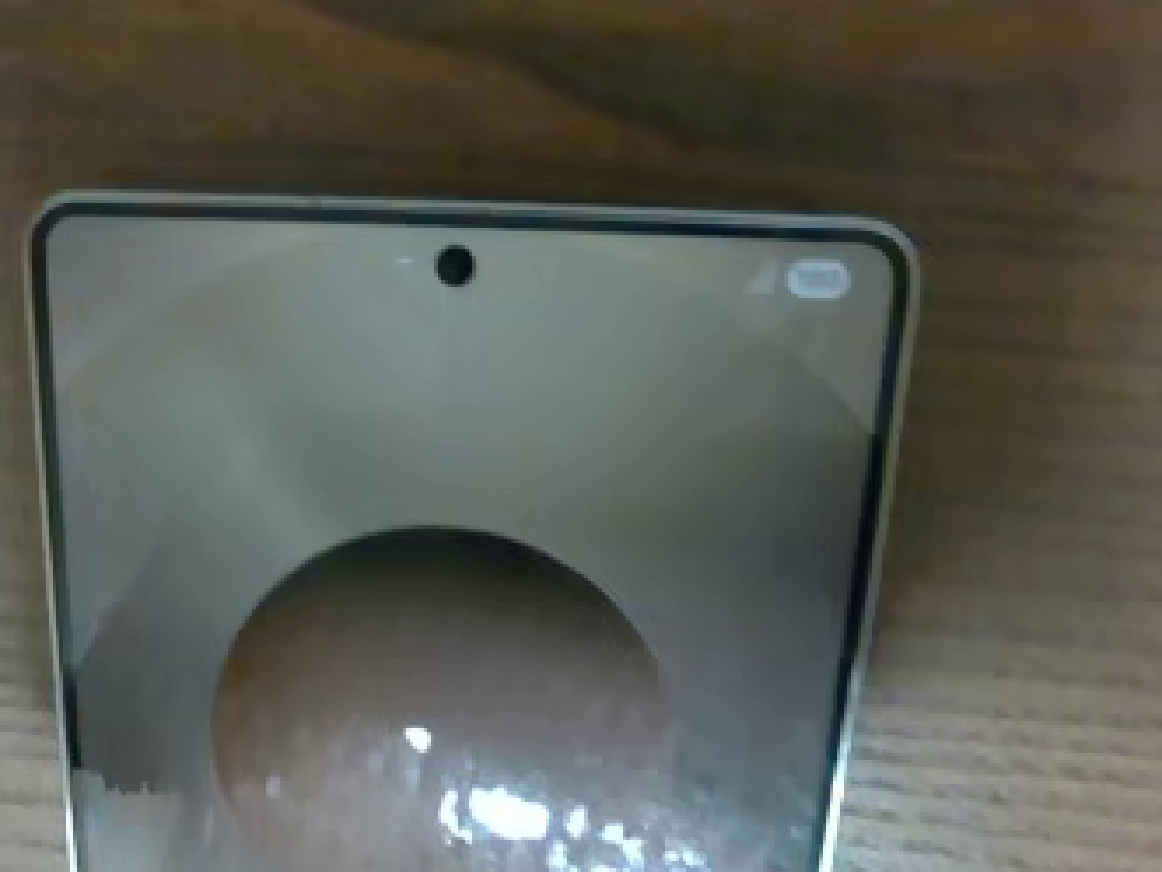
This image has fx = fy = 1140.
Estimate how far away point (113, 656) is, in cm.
11.4
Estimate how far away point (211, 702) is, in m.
0.114
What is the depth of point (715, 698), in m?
0.109
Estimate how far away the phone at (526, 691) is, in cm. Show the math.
Physical size ≈ 7.9 cm
Edge pixels: (61, 691), (855, 691)
Size in the image = 855 - 61 = 794 px
Distance from the camera = focal length × physical size / size in the image = 1140 × 7.9 / 794 = 11.3 cm
